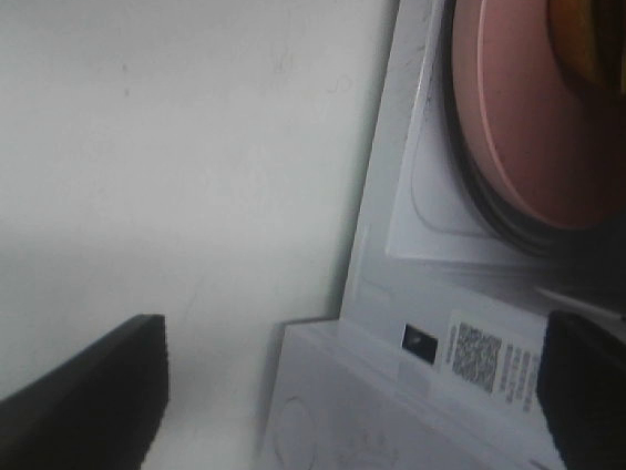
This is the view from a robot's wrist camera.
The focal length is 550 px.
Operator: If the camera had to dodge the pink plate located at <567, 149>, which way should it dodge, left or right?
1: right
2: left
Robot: 2: left
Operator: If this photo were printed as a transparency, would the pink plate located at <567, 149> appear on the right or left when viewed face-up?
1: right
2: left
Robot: 1: right
